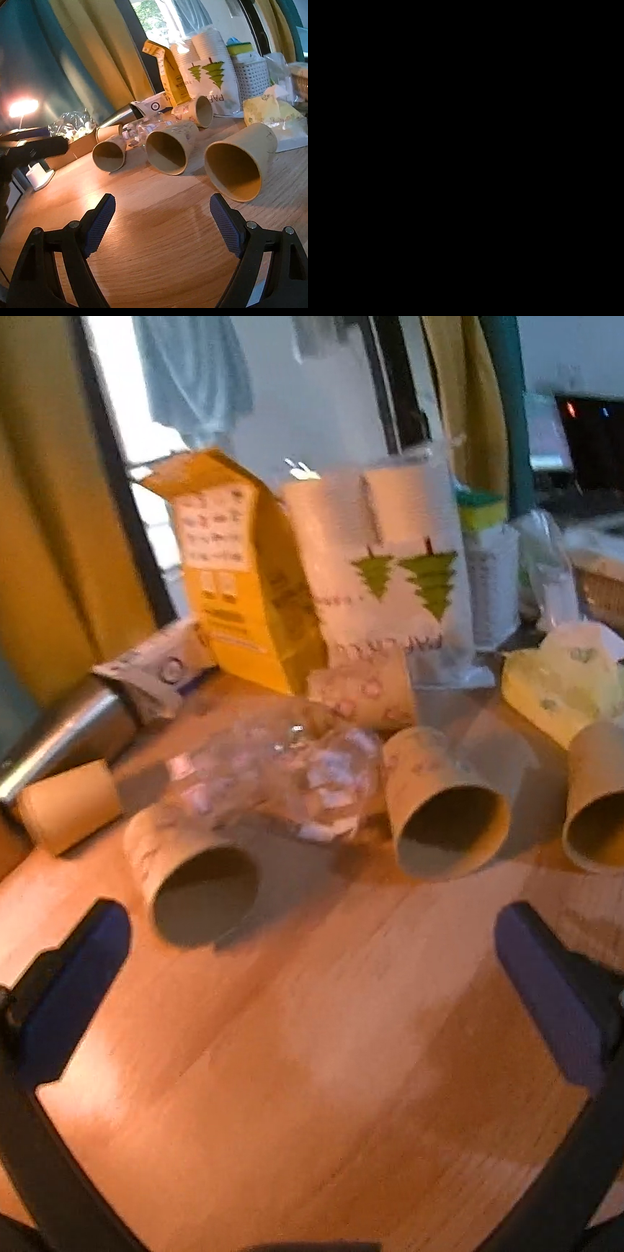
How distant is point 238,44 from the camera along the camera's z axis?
0.22m

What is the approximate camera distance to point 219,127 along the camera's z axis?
28.7 centimetres

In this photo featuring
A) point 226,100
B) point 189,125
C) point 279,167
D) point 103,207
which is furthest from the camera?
point 226,100

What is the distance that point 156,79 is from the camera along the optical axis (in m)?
0.57

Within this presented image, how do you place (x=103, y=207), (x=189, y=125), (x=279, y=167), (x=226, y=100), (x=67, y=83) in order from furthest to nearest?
(x=67, y=83)
(x=226, y=100)
(x=189, y=125)
(x=279, y=167)
(x=103, y=207)

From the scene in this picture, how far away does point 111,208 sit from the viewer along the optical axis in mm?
107

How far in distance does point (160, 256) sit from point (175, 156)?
0.17 metres

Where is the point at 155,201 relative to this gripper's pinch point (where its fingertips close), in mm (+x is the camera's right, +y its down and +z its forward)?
(-7, 27, 65)

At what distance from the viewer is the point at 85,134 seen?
512 mm

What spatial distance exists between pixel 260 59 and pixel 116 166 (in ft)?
1.42

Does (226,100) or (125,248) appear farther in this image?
(226,100)

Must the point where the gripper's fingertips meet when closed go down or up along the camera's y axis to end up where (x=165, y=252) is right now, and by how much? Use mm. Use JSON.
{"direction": "down", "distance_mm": 63}

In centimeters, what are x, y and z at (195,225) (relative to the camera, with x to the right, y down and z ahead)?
(4.4, 7.7, 13.9)

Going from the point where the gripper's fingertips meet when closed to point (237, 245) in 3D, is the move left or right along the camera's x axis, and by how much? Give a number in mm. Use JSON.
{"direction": "right", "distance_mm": 35}

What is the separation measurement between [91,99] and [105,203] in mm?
494

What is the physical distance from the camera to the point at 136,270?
0.378 feet

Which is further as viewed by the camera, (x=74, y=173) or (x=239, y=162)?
(x=74, y=173)

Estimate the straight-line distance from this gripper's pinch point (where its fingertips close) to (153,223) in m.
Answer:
0.06

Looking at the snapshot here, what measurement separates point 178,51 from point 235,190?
34.3cm

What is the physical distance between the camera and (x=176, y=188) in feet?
0.65

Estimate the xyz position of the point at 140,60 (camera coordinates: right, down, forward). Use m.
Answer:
(-0.056, -0.343, 0.462)

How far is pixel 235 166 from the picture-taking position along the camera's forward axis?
165mm

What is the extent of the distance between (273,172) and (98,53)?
1.862 ft

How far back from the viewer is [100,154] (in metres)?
0.32

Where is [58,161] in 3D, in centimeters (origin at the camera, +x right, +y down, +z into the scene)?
(-38.7, 2.8, 49.7)

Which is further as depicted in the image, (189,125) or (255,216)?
(189,125)

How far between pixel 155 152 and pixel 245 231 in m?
0.19
